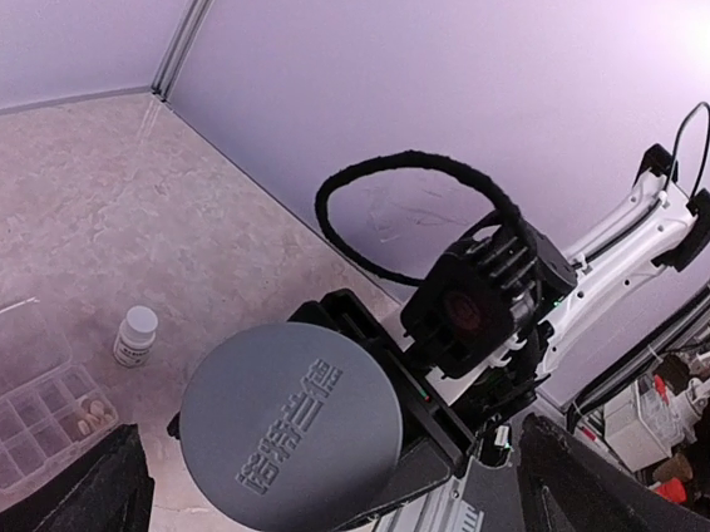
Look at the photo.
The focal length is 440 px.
the dark round cap at (291, 415) is the destination; in depth from the camera, the small white bottle goes closer
Horizontally in the image, the dark round cap at (291, 415) is, relative to the small white bottle, to the right.
best vertical move in the frame to get closer to the dark round cap at (291, 415): up
